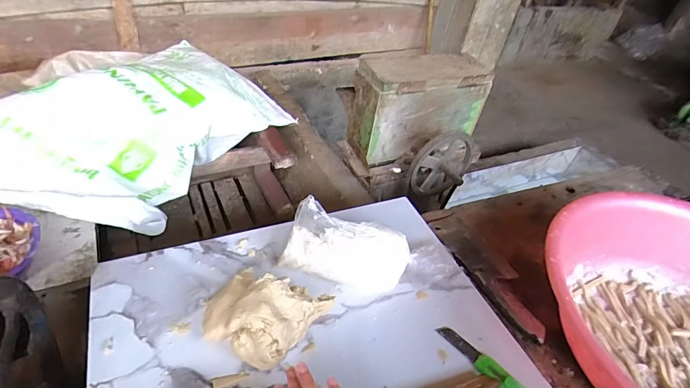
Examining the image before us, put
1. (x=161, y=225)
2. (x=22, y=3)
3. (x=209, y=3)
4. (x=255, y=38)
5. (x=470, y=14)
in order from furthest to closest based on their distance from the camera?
(x=470, y=14)
(x=255, y=38)
(x=209, y=3)
(x=22, y=3)
(x=161, y=225)

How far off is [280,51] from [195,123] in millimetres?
764

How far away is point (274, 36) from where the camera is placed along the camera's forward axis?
1.569m

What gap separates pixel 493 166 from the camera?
6.564 ft

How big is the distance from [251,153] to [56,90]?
0.472 meters

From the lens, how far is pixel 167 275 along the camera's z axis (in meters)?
0.549

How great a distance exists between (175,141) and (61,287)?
0.370 meters

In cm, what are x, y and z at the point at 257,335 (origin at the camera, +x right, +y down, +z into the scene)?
(-9.6, 15.5, 44.3)

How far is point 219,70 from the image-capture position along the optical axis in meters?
1.056

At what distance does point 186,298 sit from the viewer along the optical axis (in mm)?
526

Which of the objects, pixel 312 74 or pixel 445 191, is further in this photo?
pixel 312 74

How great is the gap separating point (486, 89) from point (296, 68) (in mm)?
820

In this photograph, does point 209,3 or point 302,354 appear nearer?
point 302,354

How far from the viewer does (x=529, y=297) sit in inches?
24.14

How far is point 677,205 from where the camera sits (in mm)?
613

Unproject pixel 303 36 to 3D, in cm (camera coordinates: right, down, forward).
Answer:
(-16.5, -63.3, 162.1)

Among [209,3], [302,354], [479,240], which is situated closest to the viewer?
[302,354]

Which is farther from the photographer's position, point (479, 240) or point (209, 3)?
point (209, 3)

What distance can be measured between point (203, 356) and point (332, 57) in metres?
1.516

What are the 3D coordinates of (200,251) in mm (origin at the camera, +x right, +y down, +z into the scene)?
(-208, 83, 584)

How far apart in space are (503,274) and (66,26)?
53.90 inches

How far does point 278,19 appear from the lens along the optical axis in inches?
60.57

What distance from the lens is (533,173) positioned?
86.00 inches
